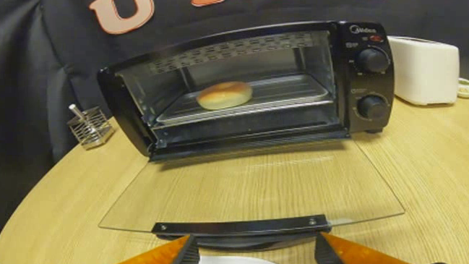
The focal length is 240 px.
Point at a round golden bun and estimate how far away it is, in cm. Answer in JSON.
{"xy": [224, 95], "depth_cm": 29.4}
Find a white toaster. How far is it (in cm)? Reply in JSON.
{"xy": [425, 69], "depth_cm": 29.1}
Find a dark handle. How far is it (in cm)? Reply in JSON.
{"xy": [240, 226], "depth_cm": 19.2}
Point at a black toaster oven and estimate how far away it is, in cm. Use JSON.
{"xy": [363, 77], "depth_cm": 22.2}
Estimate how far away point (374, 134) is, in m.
0.287
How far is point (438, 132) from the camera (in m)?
0.266
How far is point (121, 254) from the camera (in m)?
0.206
